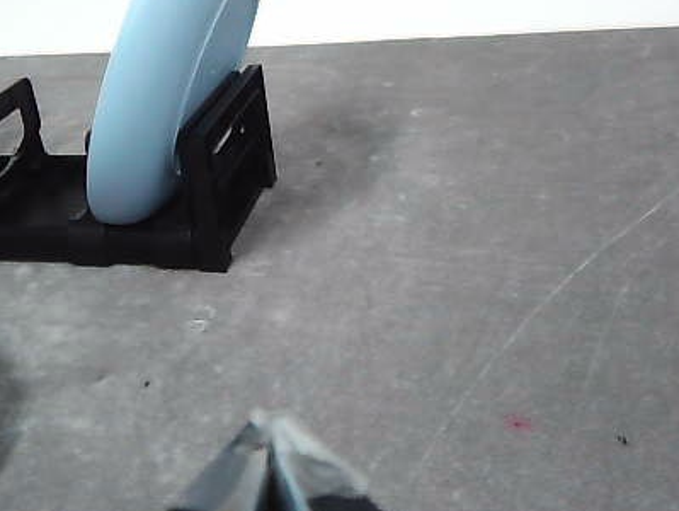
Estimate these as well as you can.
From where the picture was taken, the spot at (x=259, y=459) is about 11 cm away.
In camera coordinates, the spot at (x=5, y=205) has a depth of 48 cm.
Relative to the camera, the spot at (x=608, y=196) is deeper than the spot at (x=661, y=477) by 18 cm.
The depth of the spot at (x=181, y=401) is 33 cm.
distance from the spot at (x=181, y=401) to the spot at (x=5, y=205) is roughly 23 cm
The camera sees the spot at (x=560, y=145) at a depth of 52 cm.
